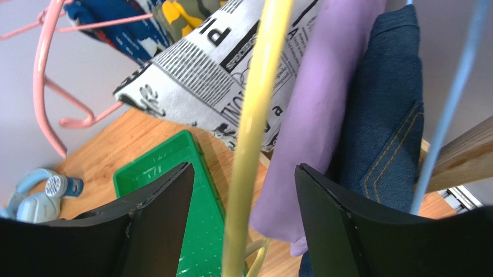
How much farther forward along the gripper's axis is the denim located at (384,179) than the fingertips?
~0.011 metres
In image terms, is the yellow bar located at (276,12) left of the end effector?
no
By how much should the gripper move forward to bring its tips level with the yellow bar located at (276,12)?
~0.025 metres
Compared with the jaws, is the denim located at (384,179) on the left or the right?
right
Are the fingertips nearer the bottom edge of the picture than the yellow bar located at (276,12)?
yes
